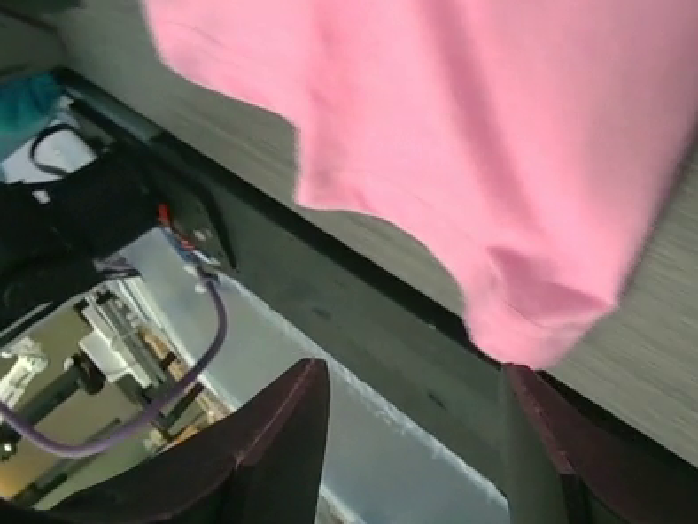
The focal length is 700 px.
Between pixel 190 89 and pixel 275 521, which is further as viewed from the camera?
pixel 190 89

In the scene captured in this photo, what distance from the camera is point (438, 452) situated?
1.341 ft

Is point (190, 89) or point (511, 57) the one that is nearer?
point (511, 57)

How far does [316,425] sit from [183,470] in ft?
0.17

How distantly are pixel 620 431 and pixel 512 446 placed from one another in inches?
5.65

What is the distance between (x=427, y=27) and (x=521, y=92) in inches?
1.21

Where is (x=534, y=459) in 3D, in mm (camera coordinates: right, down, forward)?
(27, 29, 99)

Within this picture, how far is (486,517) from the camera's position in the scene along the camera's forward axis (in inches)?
16.28

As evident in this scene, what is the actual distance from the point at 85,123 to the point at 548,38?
0.47 m

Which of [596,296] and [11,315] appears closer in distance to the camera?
[596,296]

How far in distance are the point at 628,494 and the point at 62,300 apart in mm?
459

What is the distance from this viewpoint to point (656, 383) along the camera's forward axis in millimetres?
208

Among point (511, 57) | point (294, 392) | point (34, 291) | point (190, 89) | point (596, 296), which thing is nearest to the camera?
point (294, 392)

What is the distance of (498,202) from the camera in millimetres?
200

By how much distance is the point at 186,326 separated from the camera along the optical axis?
0.83 meters

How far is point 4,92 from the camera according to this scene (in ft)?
1.74

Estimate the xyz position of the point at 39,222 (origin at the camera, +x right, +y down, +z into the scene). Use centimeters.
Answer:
(-19.4, -2.5, 46.1)

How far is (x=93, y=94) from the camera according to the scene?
0.53 metres

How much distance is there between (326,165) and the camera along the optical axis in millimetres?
246

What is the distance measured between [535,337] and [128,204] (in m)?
0.36

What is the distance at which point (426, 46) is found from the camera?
0.612 feet

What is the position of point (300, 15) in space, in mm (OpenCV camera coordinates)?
(-15, -80, 230)

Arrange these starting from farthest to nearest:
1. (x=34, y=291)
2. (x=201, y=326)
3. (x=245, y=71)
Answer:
(x=201, y=326)
(x=34, y=291)
(x=245, y=71)
